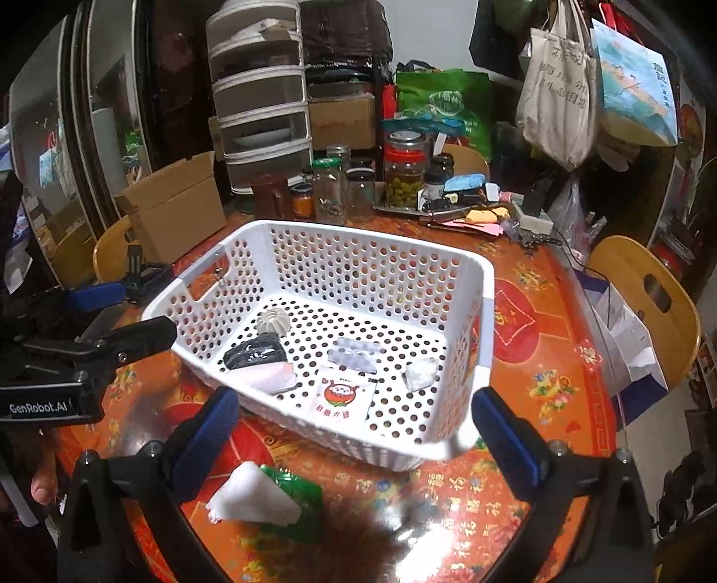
Q1. Not the pixel distance, the real one: how far is the surface at x=449, y=525 from the green wrapper seen at x=300, y=493 in m?
A1. 0.138 meters

Q2. Estimate how far from the lens the surface at x=339, y=300 is. [m]
A2. 0.371 meters

